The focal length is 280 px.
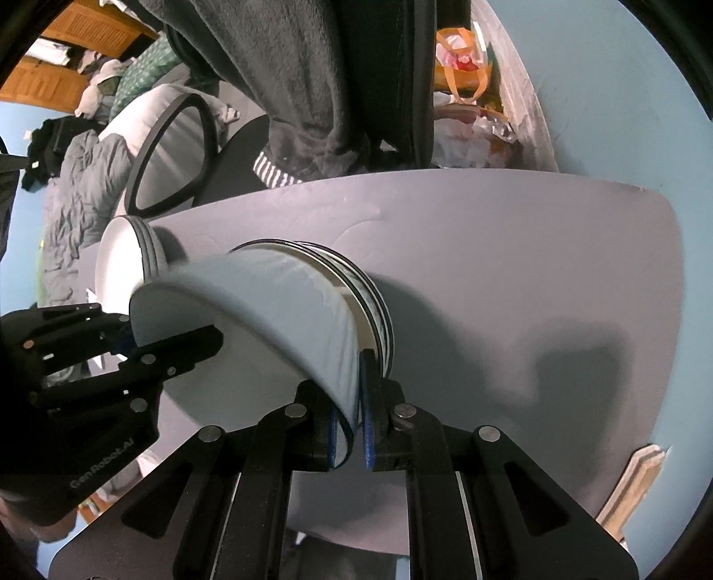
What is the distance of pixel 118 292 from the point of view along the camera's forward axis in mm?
284

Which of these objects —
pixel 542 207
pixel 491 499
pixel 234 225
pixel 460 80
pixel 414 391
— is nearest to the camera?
pixel 491 499

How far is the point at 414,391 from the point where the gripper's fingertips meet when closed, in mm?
93

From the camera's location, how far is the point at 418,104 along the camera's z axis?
0.147 meters

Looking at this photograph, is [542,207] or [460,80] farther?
[460,80]

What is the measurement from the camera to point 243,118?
1.021m

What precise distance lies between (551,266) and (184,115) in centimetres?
124.8

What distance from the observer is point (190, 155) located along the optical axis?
0.894 m

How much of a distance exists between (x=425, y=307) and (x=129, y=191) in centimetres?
59.1

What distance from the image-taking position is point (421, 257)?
0.187m

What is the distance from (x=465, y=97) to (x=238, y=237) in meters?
0.662

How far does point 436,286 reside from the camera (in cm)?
18.5

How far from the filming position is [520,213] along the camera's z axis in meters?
0.161

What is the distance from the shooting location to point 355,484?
0.716 feet

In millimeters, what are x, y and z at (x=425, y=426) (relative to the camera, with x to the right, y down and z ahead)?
(23, 39, 70)

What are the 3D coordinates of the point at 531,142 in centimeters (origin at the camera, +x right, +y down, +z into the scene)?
(41.3, -32.9, 44.8)

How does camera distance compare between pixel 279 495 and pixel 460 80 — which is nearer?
pixel 279 495

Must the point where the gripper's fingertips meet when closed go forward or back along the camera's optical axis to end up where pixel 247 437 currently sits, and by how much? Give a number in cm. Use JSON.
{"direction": "back", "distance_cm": 5.9}

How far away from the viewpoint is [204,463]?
54 millimetres

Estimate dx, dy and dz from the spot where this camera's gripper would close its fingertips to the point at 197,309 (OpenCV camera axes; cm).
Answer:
(-8.1, -2.6, 0.3)

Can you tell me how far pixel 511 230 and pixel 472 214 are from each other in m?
0.031

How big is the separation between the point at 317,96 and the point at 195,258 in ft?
0.785

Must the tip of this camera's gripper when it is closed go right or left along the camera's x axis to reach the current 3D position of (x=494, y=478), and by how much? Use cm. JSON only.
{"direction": "right", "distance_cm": 3.6}

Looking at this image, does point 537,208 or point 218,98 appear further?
point 218,98

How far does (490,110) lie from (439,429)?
0.739 m

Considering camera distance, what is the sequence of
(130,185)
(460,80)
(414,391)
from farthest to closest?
(460,80) > (130,185) > (414,391)

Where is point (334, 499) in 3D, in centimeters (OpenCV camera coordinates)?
(-1.2, 22.0, 22.7)
